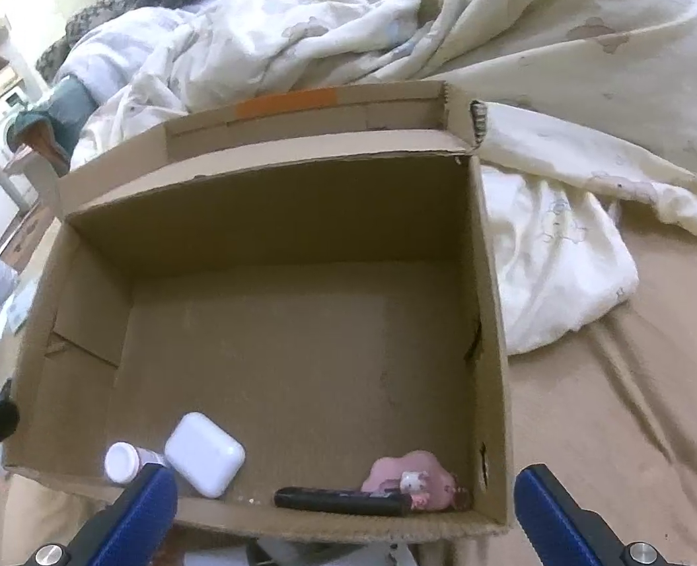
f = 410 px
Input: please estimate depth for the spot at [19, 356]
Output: About 7.7 in.
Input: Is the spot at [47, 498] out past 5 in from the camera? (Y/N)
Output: Y
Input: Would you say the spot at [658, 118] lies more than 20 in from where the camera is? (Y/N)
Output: N
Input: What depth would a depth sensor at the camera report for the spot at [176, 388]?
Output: About 10.8 in from the camera.
